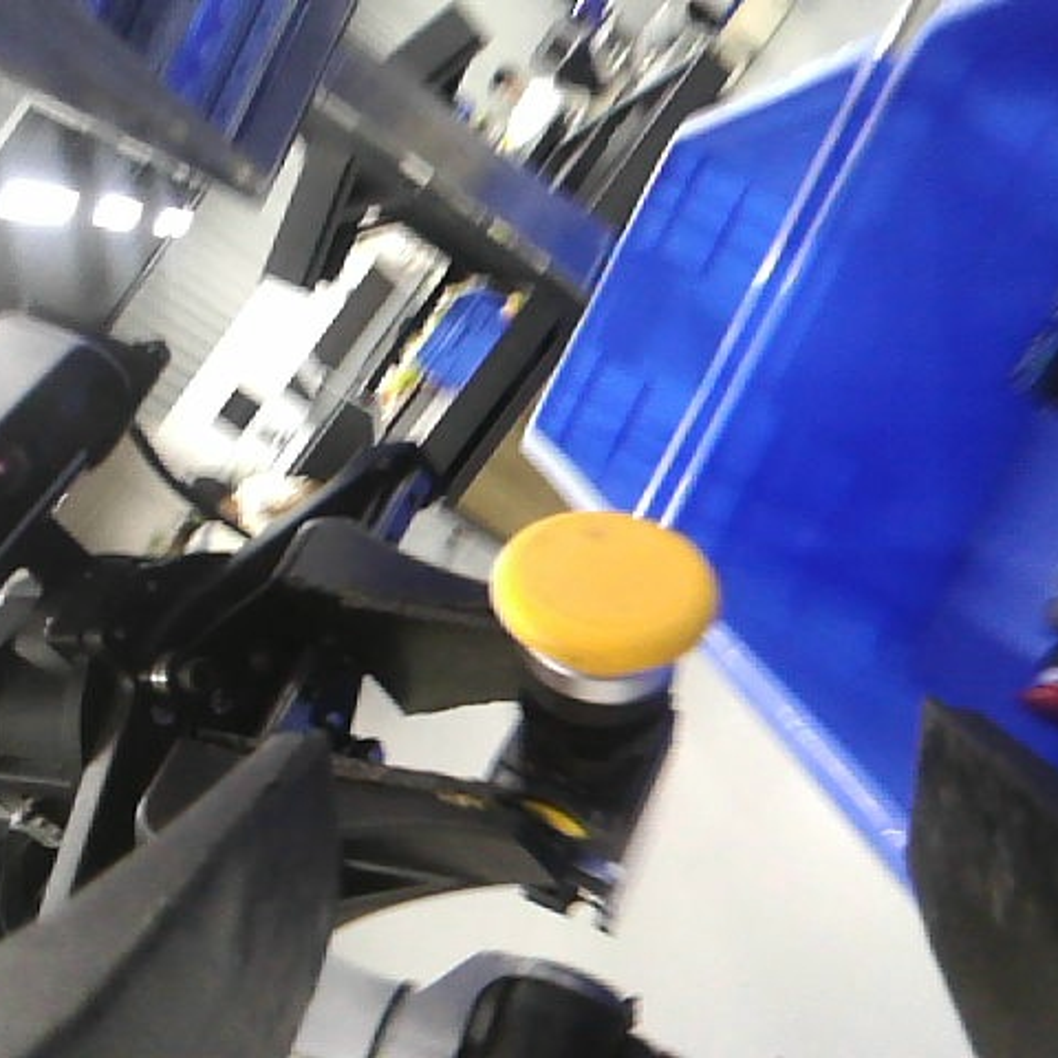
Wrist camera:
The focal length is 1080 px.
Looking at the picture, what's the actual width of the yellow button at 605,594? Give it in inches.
The yellow button at 605,594 measures 1.5 inches across.
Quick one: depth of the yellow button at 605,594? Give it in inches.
From the viewpoint of this photo, the yellow button at 605,594 is 7.1 inches away.
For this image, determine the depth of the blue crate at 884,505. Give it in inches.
The blue crate at 884,505 has a depth from the camera of 22.8 inches.
